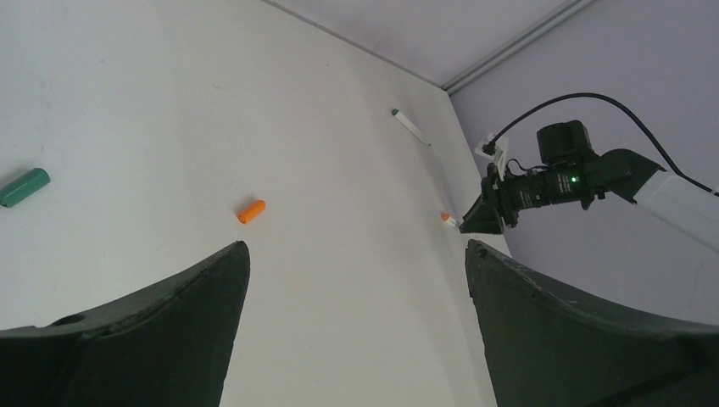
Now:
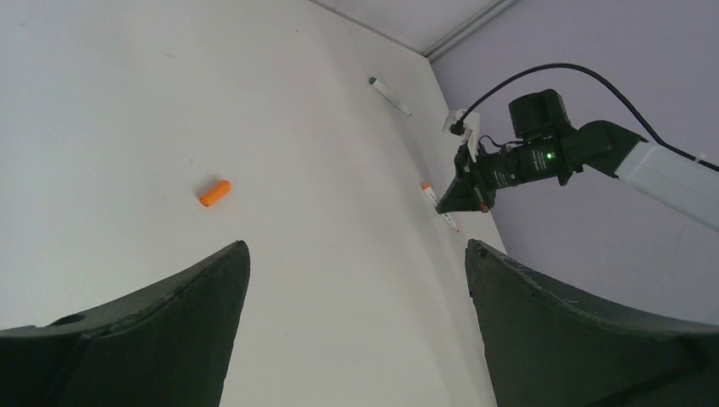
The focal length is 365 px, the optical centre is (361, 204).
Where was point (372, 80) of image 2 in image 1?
[395, 111]
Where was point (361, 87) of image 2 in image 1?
[385, 118]
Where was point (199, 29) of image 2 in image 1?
[243, 64]
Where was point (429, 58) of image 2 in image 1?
[448, 91]
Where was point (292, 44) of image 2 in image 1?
[322, 78]
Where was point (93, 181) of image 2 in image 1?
[150, 196]
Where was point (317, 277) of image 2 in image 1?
[339, 294]
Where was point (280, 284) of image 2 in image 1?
[305, 299]
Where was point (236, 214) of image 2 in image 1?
[268, 231]
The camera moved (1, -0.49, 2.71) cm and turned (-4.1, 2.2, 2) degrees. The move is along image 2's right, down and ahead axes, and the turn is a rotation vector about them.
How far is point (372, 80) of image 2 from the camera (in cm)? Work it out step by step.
In image 1: (395, 111)
Lens distortion: small
With the camera's turn undone = (395, 111) rotated by (4.1, -2.2, -2) degrees = (378, 82)
Shift in x = 378 - 372 = 6 px, too small to triangulate
Depth by eye ≈ 63.1 cm
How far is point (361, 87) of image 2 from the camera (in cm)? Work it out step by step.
In image 1: (385, 118)
Lens distortion: small
With the camera's turn undone = (385, 118) rotated by (4.1, -2.2, -2) degrees = (368, 90)
Shift in x = 368 - 361 = 7 px, too small to triangulate
Depth by eye ≈ 60.5 cm
